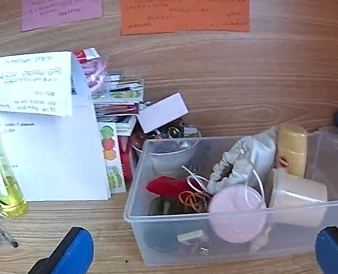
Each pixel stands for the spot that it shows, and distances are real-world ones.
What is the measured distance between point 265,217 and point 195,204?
0.09m

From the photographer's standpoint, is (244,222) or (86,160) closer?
(244,222)

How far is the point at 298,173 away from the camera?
0.957ft

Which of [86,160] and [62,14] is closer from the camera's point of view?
[86,160]

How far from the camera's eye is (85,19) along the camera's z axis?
39.2 cm

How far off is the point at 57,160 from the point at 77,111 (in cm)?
8.1

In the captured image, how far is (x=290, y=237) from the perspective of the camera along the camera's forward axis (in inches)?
9.14

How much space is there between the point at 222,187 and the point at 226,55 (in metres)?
0.24

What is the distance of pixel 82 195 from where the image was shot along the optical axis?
370 mm

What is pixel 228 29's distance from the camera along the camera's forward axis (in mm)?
407

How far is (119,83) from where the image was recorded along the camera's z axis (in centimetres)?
38.9

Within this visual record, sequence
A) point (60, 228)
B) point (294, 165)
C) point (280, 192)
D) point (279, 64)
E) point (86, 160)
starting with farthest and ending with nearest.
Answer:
1. point (279, 64)
2. point (86, 160)
3. point (60, 228)
4. point (294, 165)
5. point (280, 192)

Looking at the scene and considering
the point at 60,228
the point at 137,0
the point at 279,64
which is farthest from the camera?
the point at 279,64

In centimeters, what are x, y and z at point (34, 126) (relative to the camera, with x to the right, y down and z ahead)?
(-18.3, -1.7, 33.4)

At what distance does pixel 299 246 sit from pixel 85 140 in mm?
285

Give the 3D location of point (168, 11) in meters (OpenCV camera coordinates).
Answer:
(-0.006, -0.199, 0.394)

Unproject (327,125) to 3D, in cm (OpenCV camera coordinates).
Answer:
(31.5, -2.7, 47.4)

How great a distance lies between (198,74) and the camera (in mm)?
438

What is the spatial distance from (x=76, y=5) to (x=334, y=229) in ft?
1.46

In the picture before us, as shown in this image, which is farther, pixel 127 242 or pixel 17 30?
pixel 17 30

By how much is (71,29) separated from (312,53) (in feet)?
1.36

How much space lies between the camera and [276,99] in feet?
1.49

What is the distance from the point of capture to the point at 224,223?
0.729 feet
